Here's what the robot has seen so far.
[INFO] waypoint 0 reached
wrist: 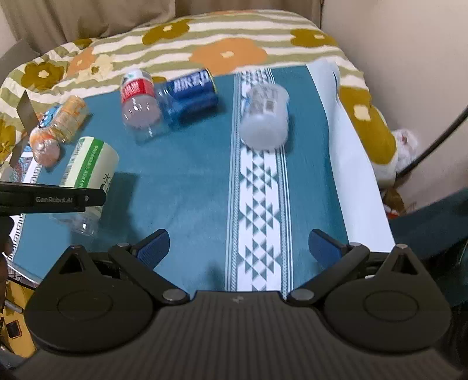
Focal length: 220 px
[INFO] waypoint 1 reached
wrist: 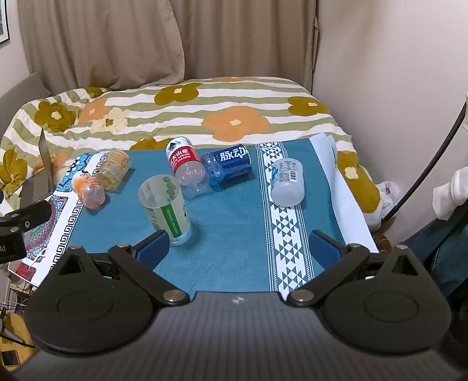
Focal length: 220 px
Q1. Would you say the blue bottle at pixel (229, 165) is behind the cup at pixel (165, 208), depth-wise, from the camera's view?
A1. yes

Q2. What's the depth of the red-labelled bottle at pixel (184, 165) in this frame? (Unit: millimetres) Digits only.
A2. 392

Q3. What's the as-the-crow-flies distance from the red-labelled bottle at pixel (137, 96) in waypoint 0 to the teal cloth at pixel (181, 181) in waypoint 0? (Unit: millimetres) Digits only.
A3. 142

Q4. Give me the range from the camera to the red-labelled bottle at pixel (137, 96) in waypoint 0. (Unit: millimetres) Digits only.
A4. 276

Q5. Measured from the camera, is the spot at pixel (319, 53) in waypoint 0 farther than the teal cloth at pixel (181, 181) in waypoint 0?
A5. yes

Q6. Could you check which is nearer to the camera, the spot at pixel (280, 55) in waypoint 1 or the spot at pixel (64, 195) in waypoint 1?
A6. spot at pixel (64, 195) in waypoint 1

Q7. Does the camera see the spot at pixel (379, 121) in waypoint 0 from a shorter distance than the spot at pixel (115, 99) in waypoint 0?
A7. no

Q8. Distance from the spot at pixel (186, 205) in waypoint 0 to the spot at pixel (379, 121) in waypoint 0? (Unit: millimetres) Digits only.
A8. 493

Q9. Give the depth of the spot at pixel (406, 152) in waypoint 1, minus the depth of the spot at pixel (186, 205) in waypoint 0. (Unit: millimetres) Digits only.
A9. 377

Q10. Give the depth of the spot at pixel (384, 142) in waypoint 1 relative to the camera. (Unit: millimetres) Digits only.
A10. 758

